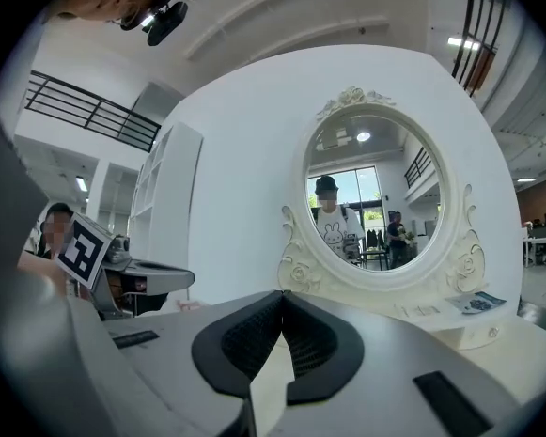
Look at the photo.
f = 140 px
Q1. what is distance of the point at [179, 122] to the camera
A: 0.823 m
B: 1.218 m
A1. A

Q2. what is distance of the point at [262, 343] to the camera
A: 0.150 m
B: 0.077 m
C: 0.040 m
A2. B

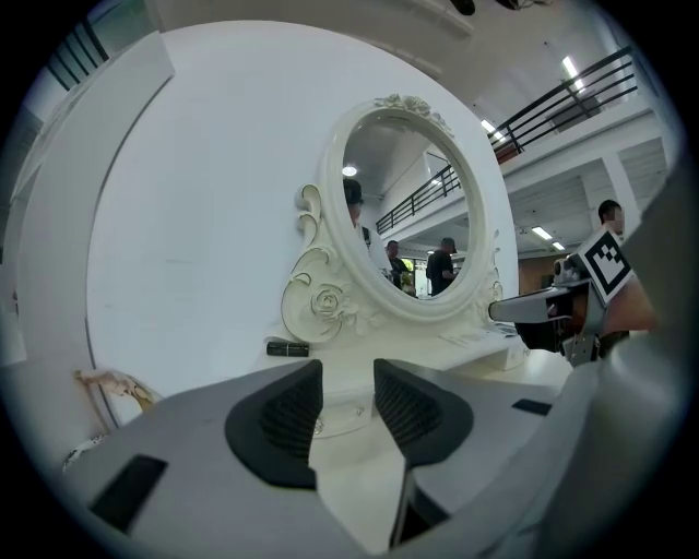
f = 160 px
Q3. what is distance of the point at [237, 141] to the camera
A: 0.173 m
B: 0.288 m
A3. B

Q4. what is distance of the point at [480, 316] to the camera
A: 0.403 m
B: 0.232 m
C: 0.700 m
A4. A

